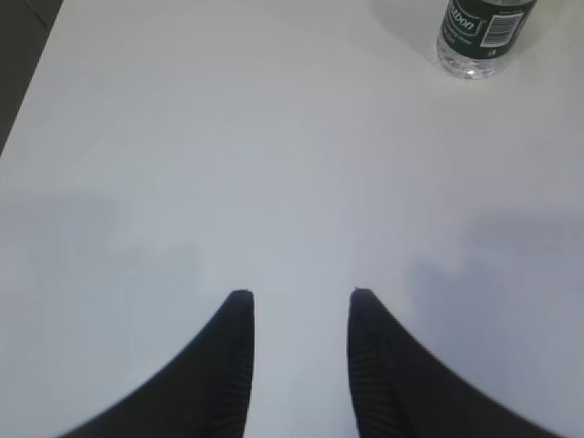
1. How far into the scene is the surface at 115,78, counting from the camera? Reply in plain English.
From where the picture was taken, the surface at 115,78 is about 40.2 cm away.
2. Would you say the surface at 296,391 or the surface at 571,107 is farther from the camera? Reply in plain English.
Between the surface at 571,107 and the surface at 296,391, the one that lies farther from the camera is the surface at 571,107.
3. I'm trying to figure out if the surface at 102,181 or the surface at 273,374 is closer to the camera. Which? Reply in plain English.
Checking the surface at 102,181 against the surface at 273,374, the one with less depth is the surface at 273,374.
4. Please determine how far apart the surface at 102,181 and the surface at 90,309 are. Reply in plain English.
distance from the surface at 102,181 to the surface at 90,309 is roughly 10.2 cm
5. Along the viewing direction, how far away is the surface at 151,335? Reply in plain English.
The distance from the camera to the surface at 151,335 is 31.2 cm.
6. Find the real distance, not the image one, between the surface at 115,78 and the surface at 296,391. Reply in plain English.
A straight line from the surface at 115,78 to the surface at 296,391 would be 30.3 cm long.
7. What's the camera's distance to the surface at 90,309? Reply in plain English.
The distance between the camera and the surface at 90,309 comes out to 32.2 cm.
